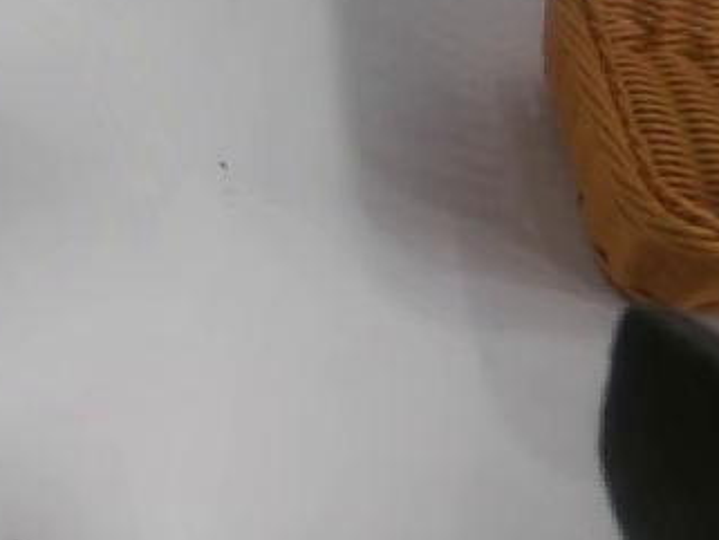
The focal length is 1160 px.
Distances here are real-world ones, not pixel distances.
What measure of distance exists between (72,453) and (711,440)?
305mm

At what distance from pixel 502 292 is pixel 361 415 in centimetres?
7.9

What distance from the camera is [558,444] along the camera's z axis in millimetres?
424

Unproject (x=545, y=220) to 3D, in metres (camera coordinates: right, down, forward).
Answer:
(0.074, -0.020, 0.475)

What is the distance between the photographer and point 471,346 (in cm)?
43.7

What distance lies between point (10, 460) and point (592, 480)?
197 millimetres

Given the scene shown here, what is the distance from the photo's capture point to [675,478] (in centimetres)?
11.6

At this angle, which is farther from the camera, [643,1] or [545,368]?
[643,1]

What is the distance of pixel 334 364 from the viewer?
421 millimetres

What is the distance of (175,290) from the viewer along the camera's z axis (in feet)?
1.389

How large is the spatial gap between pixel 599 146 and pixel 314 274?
113 millimetres

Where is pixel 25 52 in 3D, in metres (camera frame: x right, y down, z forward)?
(-0.139, -0.090, 0.468)

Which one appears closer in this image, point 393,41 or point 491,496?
point 491,496

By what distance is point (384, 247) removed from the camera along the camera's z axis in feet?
1.484

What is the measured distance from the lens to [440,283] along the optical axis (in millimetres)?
449

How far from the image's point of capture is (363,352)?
0.426 m

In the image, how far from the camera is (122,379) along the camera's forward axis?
15.75 inches

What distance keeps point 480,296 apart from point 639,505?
326 millimetres

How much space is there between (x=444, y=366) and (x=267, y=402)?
6.7cm

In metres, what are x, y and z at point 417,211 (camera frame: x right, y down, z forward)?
(0.023, -0.023, 0.465)
